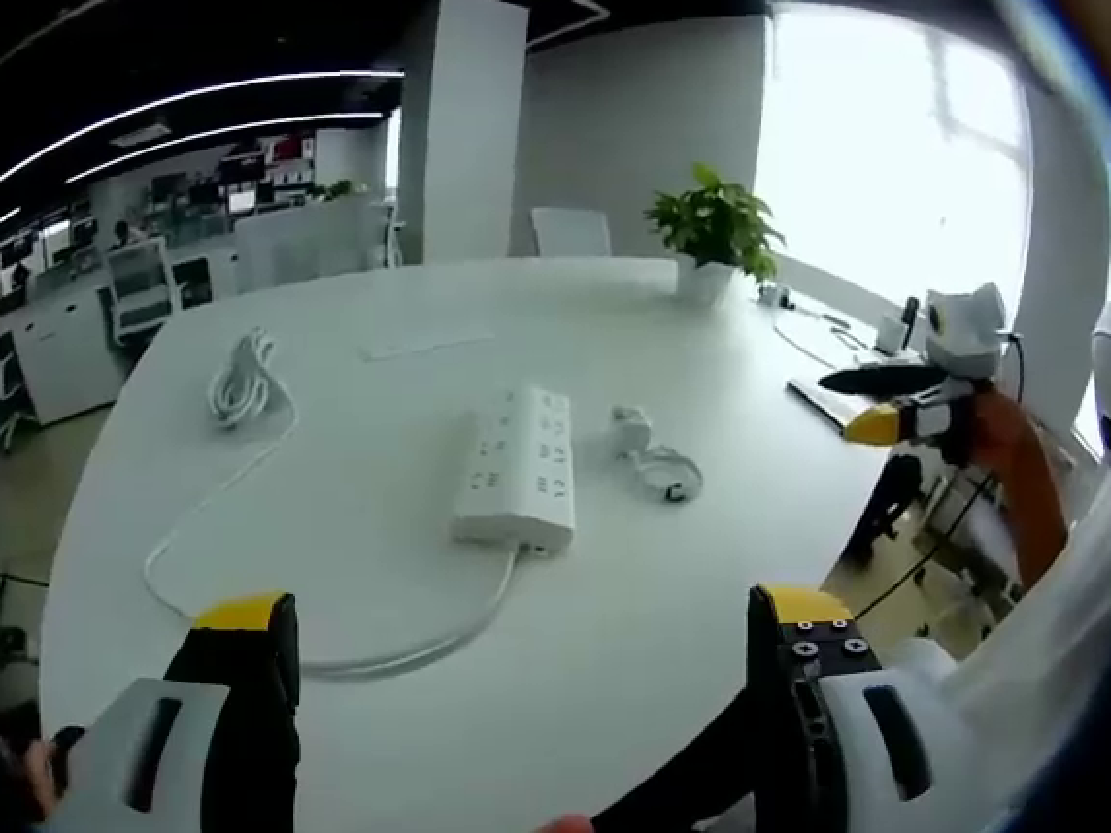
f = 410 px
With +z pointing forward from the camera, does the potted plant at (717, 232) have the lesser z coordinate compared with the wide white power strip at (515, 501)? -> No
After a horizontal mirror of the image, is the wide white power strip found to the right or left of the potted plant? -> Right
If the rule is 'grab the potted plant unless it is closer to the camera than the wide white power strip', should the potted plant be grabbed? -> Yes
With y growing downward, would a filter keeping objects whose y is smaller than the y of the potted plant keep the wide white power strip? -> No
